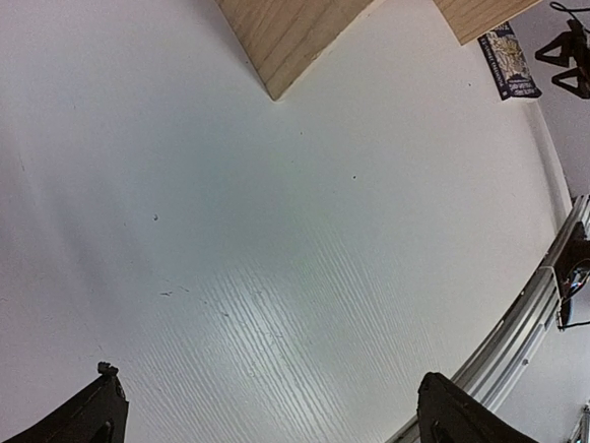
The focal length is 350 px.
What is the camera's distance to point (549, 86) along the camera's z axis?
0.58 meters

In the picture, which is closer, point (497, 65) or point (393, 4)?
point (393, 4)

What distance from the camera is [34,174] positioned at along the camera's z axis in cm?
22.4

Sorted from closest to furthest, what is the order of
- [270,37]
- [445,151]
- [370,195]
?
[270,37], [370,195], [445,151]

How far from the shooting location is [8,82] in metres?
0.22

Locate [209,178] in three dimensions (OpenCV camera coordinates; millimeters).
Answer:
(-73, -37, 288)

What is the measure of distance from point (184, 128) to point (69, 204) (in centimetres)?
11.8

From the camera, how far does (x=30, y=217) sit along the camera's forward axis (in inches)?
8.67

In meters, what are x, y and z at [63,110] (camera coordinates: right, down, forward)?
(-0.196, -0.095, 0.238)

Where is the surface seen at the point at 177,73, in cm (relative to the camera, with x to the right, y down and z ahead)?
(-10.7, -13.6, 28.5)

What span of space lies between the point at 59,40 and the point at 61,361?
28.5 cm

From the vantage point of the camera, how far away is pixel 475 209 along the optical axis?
435 millimetres

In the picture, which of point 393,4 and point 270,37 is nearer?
point 270,37

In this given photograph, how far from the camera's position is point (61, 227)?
0.758ft

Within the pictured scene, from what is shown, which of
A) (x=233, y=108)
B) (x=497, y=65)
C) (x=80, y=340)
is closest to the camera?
(x=80, y=340)

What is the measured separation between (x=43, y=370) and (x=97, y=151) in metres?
0.19

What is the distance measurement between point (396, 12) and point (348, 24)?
301 mm

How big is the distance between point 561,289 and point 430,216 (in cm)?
39.7

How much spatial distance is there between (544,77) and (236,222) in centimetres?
74.0

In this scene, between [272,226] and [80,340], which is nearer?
[80,340]

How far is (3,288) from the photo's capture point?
203 millimetres

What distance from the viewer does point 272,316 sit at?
0.977 ft

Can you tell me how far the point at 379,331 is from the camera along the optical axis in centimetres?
34.4
